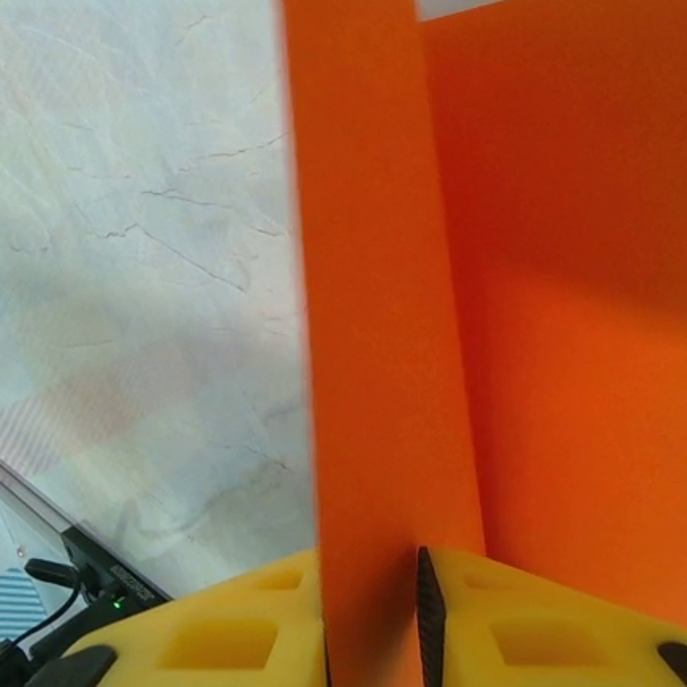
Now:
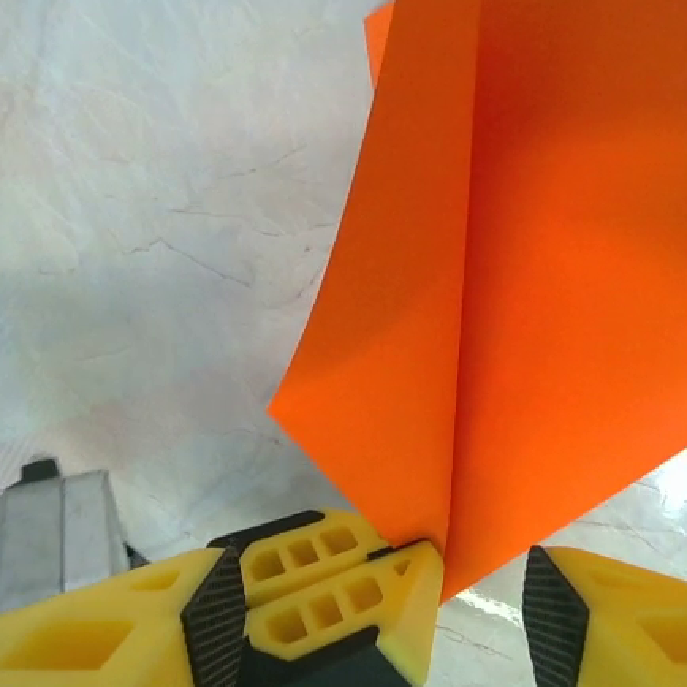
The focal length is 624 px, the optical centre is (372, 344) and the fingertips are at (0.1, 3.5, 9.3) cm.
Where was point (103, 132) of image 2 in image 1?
[60, 90]
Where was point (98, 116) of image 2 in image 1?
[53, 70]
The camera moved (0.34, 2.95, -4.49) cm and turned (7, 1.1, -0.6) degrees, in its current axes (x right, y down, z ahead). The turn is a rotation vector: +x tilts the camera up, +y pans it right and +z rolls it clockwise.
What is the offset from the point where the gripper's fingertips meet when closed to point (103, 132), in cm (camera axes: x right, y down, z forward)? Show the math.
In image 1: (60, 90)
Lens distortion: small
Corrected for the turn = (60, 90) rotated by (-7, -1.1, 0.6) degrees = (60, 170)
Parallax in x = 60 - 103 = -43 px
Pixels from centre = 60 - 372 = -312 px
Depth = (focal length * move right - pixels from centre * move ahead) / parallax = (624 * 0.34 - (-312) * (-4.49)) / (-43) = (212.16 - 1400.88) / (-43) = -1188.72 / (-43) = 27.6 cm
Right of the camera = (x - centre x) * depth / focal length = (103 - 372) * 27.6 / 624 = -11.9 cm
Down from the camera = (y - centre y) * depth / focal length = (132 - 344) * 27.6 / 624 = -9.4 cm
Offset = (right, down, depth) - fingertips = (-11.9, -9.4, 27.6) - (0.1, 3.5, 9.3) = (-12.0, -12.9, 18.3) cm
Between the fingers? no
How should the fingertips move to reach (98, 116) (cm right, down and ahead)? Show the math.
In image 1: (53, 70)
Lens distortion: small
Corrected for the turn = (53, 70) rotated by (-7, -1.1, 0.6) degrees = (55, 151)
Parallax in x = 55 - 98 = -43 px
Pixels from centre = 55 - 372 = -317 px
Depth = (focal length * move right - pixels from centre * move ahead) / parallax = (624 * 0.34 - (-317) * (-4.49)) / (-43) = (212.16 - 1423.33) / (-43) = -1211.17 / (-43) = 28.2 cm
Right of the camera = (x - centre x) * depth / focal length = (98 - 372) * 28.2 / 624 = -12.4 cm
Down from the camera = (y - centre y) * depth / focal length = (116 - 344) * 28.2 / 624 = -10.3 cm
Offset = (right, down, depth) - fingertips = (-12.4, -10.3, 28.2) - (0.1, 3.5, 9.3) = (-12.5, -13.8, 18.9) cm
Between the fingers? no
